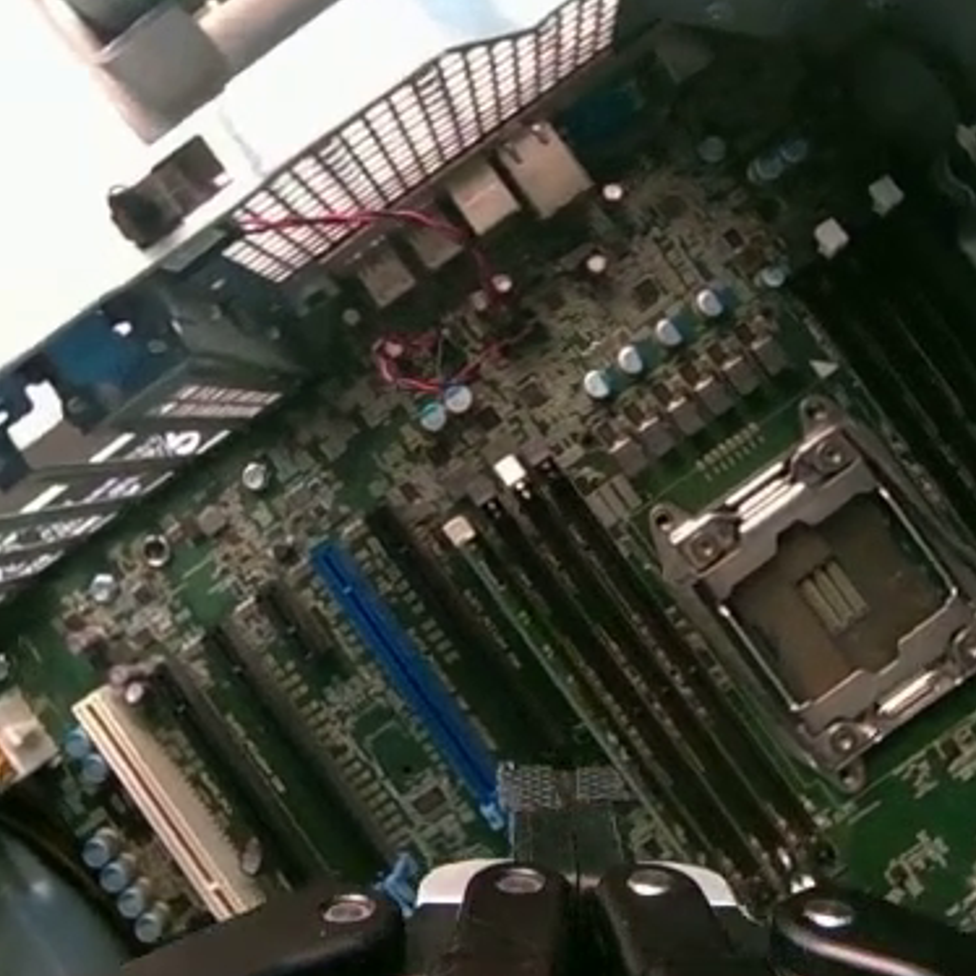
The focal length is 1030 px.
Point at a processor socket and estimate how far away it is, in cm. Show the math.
Position in the image: (838, 591)
Edges: (757, 476), (925, 709)
Span in the image = sqrt((925 - 757)^2 + (709 - 476)^2) = 287 px
Physical span ≈ 8.5 cm
Distance = focal length * physical span / span in the image = 1030 * 8.5 / 287 = 30.5 cm
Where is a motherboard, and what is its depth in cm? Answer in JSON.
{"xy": [682, 486], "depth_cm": 31.1}
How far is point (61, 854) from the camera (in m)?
0.309
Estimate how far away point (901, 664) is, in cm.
30.2
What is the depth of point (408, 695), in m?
0.304
